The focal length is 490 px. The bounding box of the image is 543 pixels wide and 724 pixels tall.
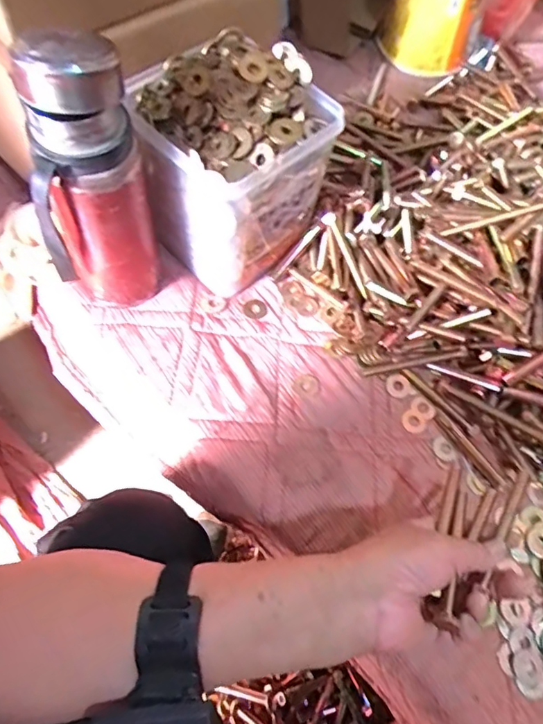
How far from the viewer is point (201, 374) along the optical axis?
464mm

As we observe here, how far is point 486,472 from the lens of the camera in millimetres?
444

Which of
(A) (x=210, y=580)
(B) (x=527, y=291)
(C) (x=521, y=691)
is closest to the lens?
(A) (x=210, y=580)

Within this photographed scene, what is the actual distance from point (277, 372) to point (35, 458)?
603 mm

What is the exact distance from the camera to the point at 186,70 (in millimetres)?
409

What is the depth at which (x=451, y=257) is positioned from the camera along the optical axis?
47.2cm

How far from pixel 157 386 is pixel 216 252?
14.0cm

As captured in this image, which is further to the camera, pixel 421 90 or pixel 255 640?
pixel 421 90

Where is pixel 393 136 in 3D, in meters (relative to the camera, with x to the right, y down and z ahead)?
(0.156, -0.288, 0.623)

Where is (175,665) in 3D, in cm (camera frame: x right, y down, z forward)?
(-5.5, 17.4, 27.7)

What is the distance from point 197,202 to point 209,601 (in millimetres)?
307

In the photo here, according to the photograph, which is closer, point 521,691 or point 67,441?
point 521,691

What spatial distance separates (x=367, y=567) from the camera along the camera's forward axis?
0.298 m

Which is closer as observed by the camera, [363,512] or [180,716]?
[180,716]

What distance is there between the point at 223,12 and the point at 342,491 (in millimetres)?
469

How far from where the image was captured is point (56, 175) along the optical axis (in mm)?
344

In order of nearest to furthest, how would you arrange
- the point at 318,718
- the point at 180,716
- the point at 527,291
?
the point at 180,716
the point at 527,291
the point at 318,718

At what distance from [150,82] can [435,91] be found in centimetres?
43.4

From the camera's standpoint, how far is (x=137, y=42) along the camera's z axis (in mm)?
428

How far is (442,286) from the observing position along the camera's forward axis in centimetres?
47.3

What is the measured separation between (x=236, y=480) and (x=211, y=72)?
34.8 cm

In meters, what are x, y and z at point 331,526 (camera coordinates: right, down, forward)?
(0.053, 0.144, 0.420)

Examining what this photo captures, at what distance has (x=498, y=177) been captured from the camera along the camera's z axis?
517 millimetres
